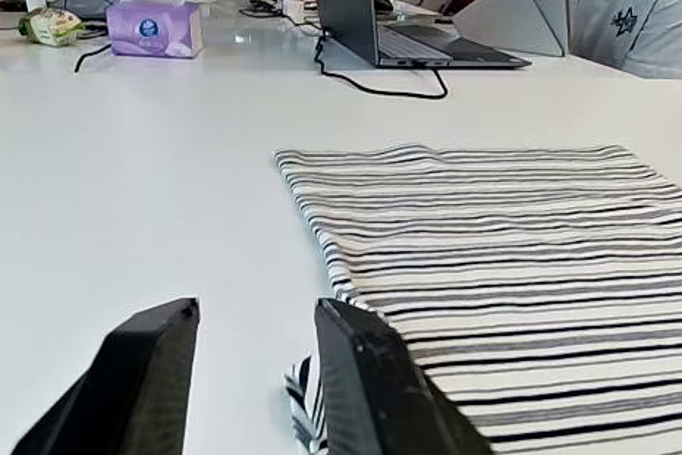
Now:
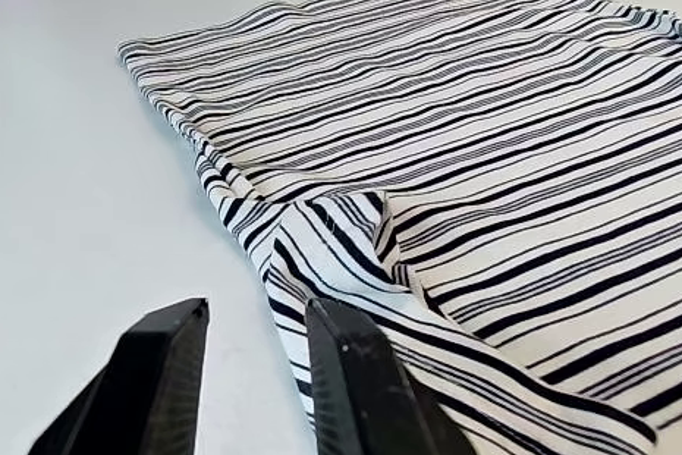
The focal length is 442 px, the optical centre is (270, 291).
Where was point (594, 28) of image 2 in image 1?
out of view
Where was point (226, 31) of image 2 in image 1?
[371, 159]
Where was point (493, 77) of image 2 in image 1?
[631, 265]
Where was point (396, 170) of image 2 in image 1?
[542, 335]
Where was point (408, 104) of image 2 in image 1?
[548, 271]
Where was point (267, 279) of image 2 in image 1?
moved
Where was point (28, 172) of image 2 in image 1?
[192, 244]
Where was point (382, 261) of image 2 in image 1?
moved
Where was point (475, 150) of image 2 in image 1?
[619, 335]
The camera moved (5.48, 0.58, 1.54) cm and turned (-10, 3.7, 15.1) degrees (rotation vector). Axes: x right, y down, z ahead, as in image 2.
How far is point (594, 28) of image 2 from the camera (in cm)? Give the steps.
Same point in image 1: out of view, so can't triangulate
Estimated depth ~ 27.7 cm
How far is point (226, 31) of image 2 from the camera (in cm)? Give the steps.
Same point in image 1: (371, 159)
Lens distortion: small
Without the rotation = (371, 159) rotated by (10, -3.7, -15.1) degrees = (297, 52)
Shift in x = 297 - 226 = 71 px
Pixels from centre = 297 - 270 = 27 px
Depth = (focal length * move right - pixels from centre * move ahead) / shift = (442 * 5.48 - 27 * 1.54) / 71 = (2422.16 - 41.58) / 71 = 2380.58 / 71 = 33.5 cm
